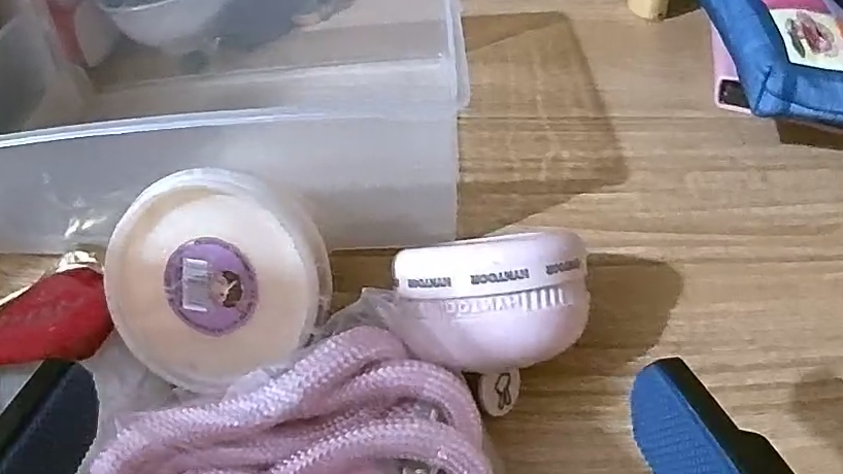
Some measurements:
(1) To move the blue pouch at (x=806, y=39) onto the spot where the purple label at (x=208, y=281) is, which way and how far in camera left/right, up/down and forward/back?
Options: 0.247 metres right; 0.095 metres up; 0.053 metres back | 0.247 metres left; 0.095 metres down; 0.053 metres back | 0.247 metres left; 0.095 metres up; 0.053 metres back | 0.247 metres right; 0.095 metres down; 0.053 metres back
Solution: 0.247 metres left; 0.095 metres down; 0.053 metres back
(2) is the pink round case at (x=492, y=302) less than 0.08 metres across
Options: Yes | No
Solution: Yes
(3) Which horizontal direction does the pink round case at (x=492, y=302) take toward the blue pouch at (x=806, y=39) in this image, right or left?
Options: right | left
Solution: right
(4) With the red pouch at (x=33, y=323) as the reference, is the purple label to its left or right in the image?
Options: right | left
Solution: right
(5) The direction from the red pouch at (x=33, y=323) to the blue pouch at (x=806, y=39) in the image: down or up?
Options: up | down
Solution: up
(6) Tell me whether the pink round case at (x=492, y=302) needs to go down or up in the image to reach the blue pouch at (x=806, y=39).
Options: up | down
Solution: up
